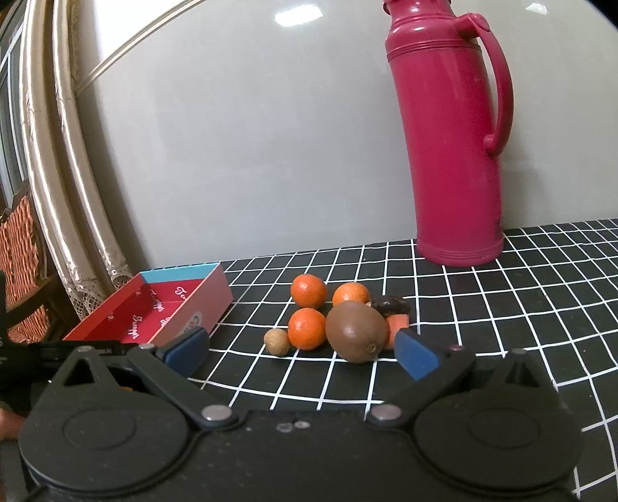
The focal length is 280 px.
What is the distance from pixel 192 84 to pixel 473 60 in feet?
1.574

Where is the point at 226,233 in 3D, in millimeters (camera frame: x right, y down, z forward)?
(-158, -60, 576)

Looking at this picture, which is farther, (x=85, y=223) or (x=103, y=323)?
(x=85, y=223)

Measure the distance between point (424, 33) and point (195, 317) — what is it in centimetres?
42.2

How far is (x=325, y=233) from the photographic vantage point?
0.512 m

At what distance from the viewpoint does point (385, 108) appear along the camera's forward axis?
0.388 m

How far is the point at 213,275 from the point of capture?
0.354m

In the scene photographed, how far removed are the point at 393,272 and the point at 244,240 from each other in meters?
0.318

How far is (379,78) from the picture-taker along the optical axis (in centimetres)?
36.7

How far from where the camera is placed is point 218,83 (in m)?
0.436

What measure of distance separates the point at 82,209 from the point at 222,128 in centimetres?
43.3

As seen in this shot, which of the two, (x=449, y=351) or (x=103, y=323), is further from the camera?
(x=103, y=323)

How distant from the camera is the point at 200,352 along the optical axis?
0.382 feet

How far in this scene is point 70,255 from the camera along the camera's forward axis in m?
0.540

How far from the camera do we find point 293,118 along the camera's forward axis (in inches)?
17.18

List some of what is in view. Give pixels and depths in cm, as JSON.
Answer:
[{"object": "small tan fruit", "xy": [276, 341], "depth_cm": 26.6}, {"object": "pink thermos", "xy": [450, 146], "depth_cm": 27.8}, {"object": "kiwi", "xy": [355, 337], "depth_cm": 22.5}, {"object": "dark fruit", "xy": [390, 304], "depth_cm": 25.2}]

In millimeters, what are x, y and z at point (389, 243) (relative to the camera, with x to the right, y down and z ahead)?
(140, -31, 444)

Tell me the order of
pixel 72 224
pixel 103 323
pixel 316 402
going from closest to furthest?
pixel 316 402 < pixel 103 323 < pixel 72 224
